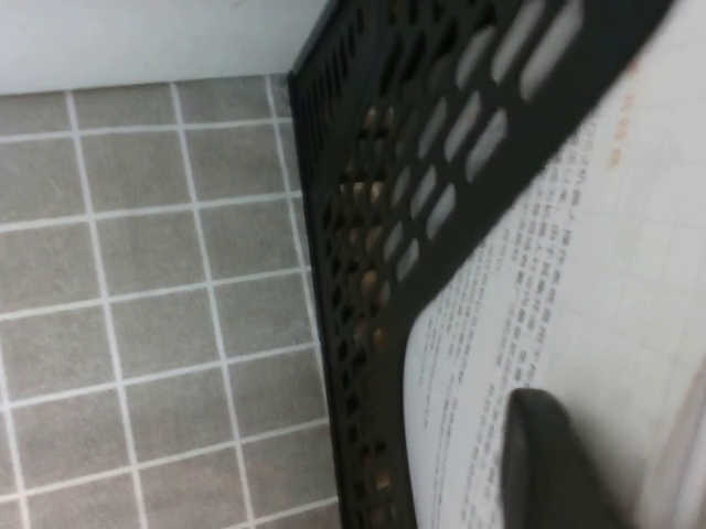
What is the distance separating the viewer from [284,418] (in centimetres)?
37.1

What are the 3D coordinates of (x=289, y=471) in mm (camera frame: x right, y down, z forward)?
(-32, 109, 367)

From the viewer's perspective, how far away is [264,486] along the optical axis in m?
0.36

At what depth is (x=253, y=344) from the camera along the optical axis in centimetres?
37.3

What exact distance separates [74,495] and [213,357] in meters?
0.10

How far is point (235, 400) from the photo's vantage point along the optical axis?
0.37 meters

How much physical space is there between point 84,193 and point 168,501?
0.550 feet

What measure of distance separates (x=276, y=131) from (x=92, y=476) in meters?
0.21

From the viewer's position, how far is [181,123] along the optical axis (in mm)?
376

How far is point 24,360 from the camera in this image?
0.33m

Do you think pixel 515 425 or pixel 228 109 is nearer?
pixel 515 425

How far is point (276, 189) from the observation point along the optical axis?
15.22 inches

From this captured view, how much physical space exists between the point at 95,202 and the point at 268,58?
122 mm

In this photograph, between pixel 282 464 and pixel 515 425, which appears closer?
pixel 515 425

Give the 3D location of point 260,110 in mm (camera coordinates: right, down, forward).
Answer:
(-51, -95, 390)

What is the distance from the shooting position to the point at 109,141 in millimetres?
362

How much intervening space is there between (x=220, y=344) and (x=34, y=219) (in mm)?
114

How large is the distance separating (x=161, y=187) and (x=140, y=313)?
2.76 inches

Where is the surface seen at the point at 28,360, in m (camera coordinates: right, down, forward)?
(-0.160, 0.044, 0.335)

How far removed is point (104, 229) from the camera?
0.35 m
